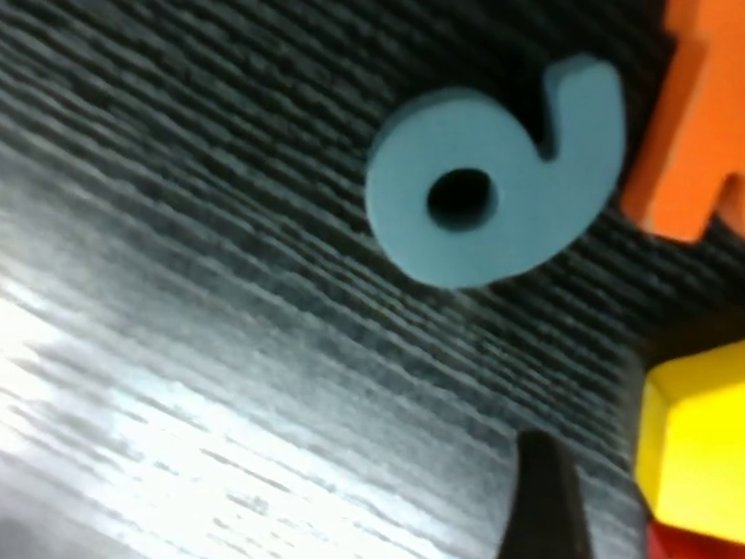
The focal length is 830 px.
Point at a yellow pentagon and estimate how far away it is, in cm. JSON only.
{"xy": [741, 429], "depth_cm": 13.6}
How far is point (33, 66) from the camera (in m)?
0.120
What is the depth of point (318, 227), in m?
0.131
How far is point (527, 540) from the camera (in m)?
0.084
